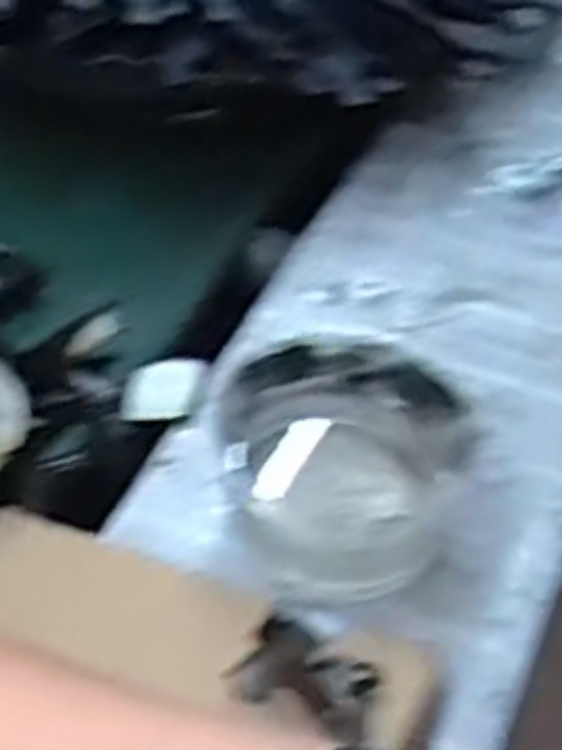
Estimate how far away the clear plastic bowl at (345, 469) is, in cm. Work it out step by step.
Opposite edges: (345, 338), (345, 602)
Real span ≈ 12.1 cm
Span in the image = 602 - 338 = 264 px
Focal length ≈ 1210 px
Depth = focal length · real span / span in the image = 1210 · 12.1 / 264 = 55.5 cm
